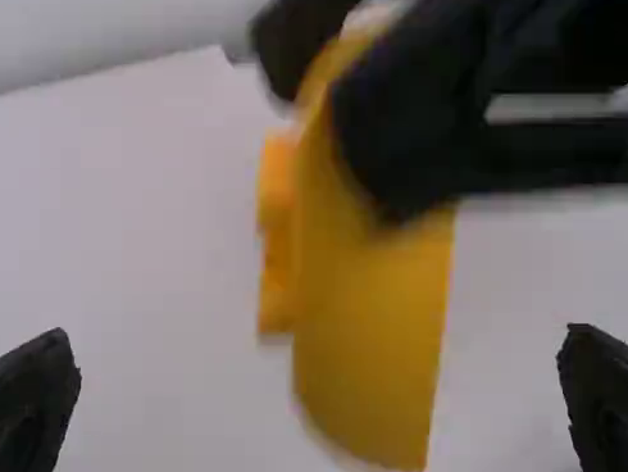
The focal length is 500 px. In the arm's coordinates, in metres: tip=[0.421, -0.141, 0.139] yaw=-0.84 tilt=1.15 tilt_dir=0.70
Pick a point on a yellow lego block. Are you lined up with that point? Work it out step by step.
Yellow lego block: pixel (371, 353)
Spot straight below the gripper: (319, 354)
Error right in the picture ≈ 0.005 m
Error up in the picture ≈ -0.011 m
Picture right, in the arm's axes = (cos(yaw), sin(yaw)) = (cos(-0.84), sin(-0.84)) = (0.667, -0.745)
Picture up, in the arm's axes = (-sin(yaw), cos(yaw)) = (0.745, 0.667)
Move = error right × picture right + error up × picture up = 0.005 × (0.667, -0.745) + (-0.011) × (0.745, 0.667) = (-0.005, -0.011) m
Target = tip + move = (0.421, -0.141) + (-0.005, -0.011) = (0.416, -0.152) m
Distance to move = √((-0.005)² + (-0.011)²) = 0.012 m
Lined up (within 0.02 m)? 0.012 < 0.02, so yes
